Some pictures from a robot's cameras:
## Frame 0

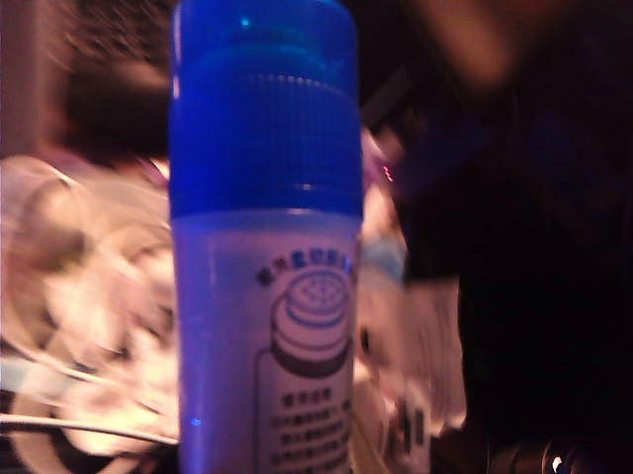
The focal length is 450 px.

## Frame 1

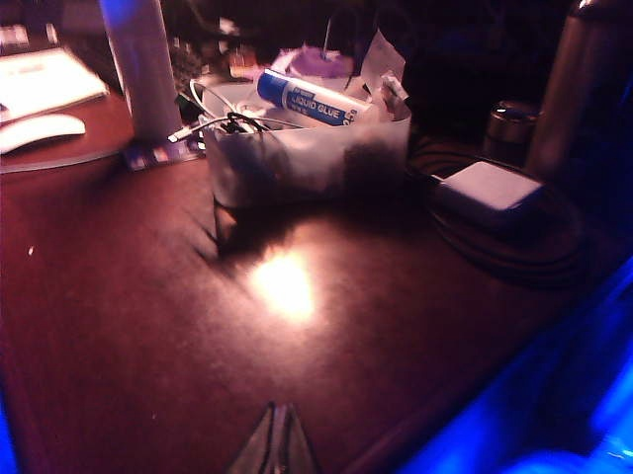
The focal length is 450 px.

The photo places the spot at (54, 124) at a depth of 63.3 centimeters.
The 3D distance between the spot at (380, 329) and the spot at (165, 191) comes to 30.4 centimeters.
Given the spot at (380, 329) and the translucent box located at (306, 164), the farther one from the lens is the translucent box located at (306, 164).
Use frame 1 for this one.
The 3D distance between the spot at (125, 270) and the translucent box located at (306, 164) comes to 20.1 centimeters.
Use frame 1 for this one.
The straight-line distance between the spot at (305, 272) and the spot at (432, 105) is 44.9 centimeters.
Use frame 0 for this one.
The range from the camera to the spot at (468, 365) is 39.3 centimeters.
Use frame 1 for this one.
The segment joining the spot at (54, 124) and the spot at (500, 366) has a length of 64.1 centimeters.
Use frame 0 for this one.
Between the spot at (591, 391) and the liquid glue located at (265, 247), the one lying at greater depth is the spot at (591, 391).
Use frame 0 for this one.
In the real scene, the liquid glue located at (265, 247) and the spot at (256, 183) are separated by 1.0 centimeters, point to point.
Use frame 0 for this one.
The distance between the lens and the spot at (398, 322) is 25.9 centimeters.
